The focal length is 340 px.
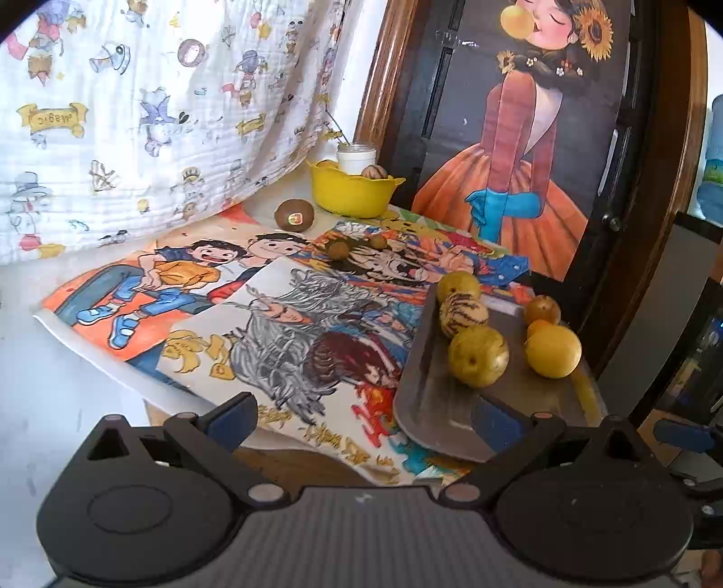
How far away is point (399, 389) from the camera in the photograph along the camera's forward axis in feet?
0.779

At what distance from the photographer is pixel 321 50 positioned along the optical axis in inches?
19.67

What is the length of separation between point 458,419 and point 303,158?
0.610 m

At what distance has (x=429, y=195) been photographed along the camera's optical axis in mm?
1003

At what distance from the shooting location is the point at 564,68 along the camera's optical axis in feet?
2.324

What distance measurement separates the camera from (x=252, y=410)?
125 mm

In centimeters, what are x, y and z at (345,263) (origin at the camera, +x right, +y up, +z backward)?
(-2.7, 7.0, -46.1)

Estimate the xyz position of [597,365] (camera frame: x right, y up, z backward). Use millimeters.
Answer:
(739, -161, -869)

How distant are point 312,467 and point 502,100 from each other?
42.58 inches

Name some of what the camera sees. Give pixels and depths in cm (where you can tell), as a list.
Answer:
- sticker (295, 215): 50.6 cm
- smaller yellow-green fruit (457, 286): 36.4 cm
- yellow plastic bowl (351, 192): 63.0 cm
- tabletop (59, 407)
- pale striped melon-like fruit (464, 312): 31.5 cm

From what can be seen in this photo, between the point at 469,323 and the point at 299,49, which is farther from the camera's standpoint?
the point at 299,49

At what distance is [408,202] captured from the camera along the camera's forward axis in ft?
3.373

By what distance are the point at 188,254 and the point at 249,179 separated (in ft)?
0.607

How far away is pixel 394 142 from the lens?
0.942 m

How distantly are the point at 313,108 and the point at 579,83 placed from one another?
0.872 m

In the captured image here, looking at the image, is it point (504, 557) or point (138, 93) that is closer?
point (504, 557)

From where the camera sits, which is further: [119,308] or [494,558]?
[119,308]

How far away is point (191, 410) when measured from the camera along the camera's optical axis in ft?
0.594
